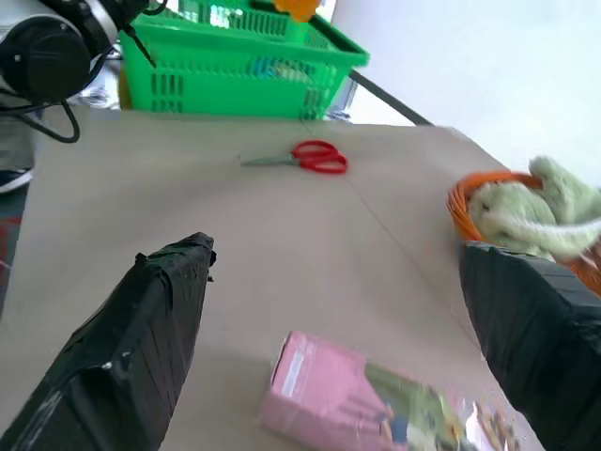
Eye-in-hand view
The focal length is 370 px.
Operator: How far does the spot at pixel (269, 286) lie from the point of view of this shot?
Robot: 35.3 cm
Operator: Depth to the spot at pixel (285, 262), please.
Robot: 38.2 cm
Operator: How far is the spot at pixel (25, 258) from me, looking through this camera?
Robot: 31.7 cm
Operator: What's the straight distance from the spot at pixel (269, 286) over to the spot at pixel (341, 253)?
Robot: 10.1 cm
Operator: how far away is the spot at pixel (570, 218) from the spot at pixel (53, 159)
Robot: 61.3 cm
Operator: Distance between the spot at pixel (285, 262) and the spot at pixel (25, 258) please
Robot: 23.2 cm
